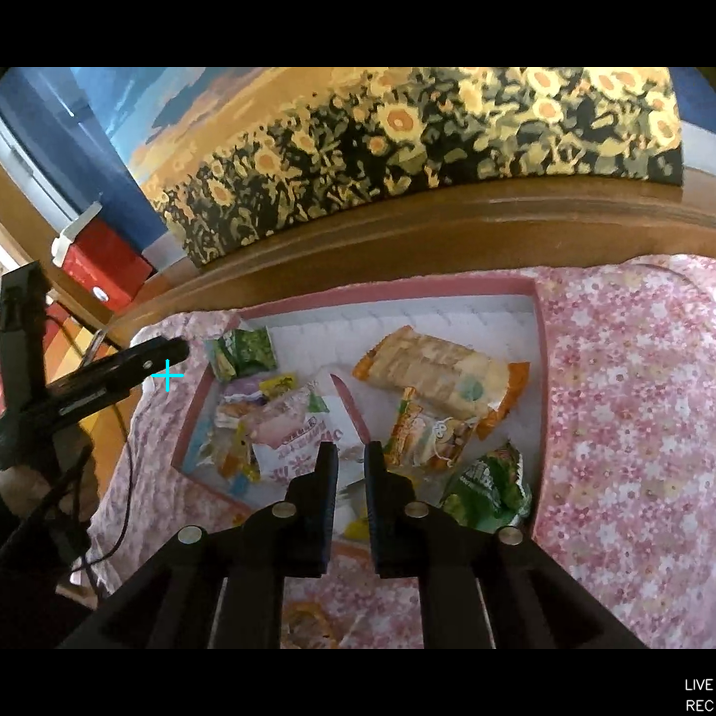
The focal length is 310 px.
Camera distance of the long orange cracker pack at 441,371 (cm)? The camera is 17.1 cm from the long orange cracker pack at 441,371.
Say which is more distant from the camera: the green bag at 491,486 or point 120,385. The more distant is point 120,385.
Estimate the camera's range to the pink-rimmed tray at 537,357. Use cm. Roughly 16.1 cm.
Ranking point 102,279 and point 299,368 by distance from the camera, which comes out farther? Probably point 102,279.
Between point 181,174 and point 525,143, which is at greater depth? Looks like point 181,174.
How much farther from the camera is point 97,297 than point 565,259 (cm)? 31.5 cm farther.
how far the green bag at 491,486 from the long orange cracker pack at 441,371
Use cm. ~7.4 cm
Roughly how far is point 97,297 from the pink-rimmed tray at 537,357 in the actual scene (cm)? About 76.2 cm, straight-line.
